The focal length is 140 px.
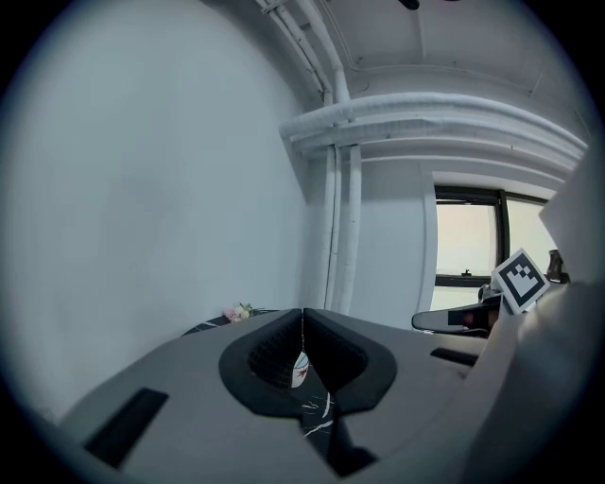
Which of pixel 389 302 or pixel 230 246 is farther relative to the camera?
pixel 389 302

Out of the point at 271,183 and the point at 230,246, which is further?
the point at 271,183

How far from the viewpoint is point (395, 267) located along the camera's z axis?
3.516 feet

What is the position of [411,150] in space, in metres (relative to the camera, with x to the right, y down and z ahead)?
(1.034, -0.861, 1.027)

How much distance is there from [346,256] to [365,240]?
323mm

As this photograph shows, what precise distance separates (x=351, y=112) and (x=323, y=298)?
1.373 m

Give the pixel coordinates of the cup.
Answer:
(299,370)

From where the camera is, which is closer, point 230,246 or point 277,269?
point 230,246

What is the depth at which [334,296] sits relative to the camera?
1.074m

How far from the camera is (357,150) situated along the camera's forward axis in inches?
41.51

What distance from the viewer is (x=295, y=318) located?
100mm

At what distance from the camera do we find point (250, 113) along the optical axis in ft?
2.373

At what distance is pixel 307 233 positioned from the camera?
1.456 meters

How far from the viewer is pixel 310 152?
1.363m

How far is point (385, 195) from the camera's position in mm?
1145

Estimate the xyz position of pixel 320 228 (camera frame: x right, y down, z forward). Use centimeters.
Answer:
(18.1, -12.9, 141.3)

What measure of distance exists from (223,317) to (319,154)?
5.366 ft

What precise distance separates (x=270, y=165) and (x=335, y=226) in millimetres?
661
